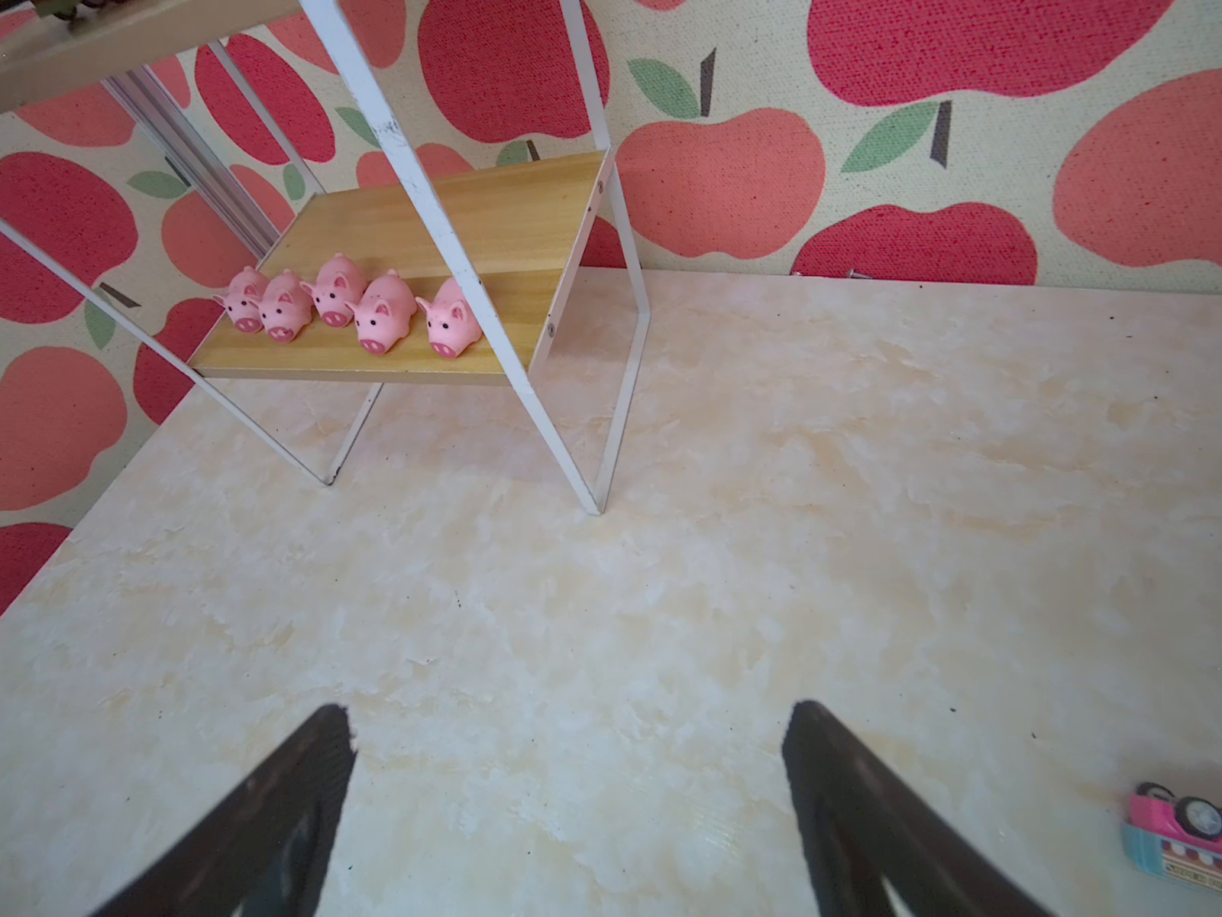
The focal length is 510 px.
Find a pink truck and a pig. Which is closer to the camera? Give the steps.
Pink truck: at (1163, 832), depth ≈ 21.9 cm
Pig: at (455, 329), depth ≈ 28.5 cm
Depths: 21.9 < 28.5
Closer: pink truck
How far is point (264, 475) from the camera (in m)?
0.55
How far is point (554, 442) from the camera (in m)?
0.32
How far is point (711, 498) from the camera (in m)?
0.39
